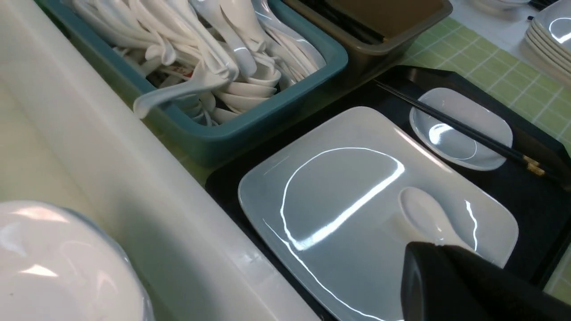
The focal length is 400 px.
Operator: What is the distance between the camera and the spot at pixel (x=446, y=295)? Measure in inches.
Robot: About 3.5 inches from the camera.
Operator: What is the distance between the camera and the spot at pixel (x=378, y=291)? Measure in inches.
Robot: About 14.9 inches from the camera.
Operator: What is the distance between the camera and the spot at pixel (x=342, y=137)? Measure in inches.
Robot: About 18.9 inches from the camera.
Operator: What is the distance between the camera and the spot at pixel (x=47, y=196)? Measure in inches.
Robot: About 14.8 inches from the camera.
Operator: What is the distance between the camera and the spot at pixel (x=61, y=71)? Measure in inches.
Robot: About 11.3 inches from the camera.
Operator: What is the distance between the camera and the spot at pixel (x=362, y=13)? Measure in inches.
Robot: About 26.6 inches from the camera.
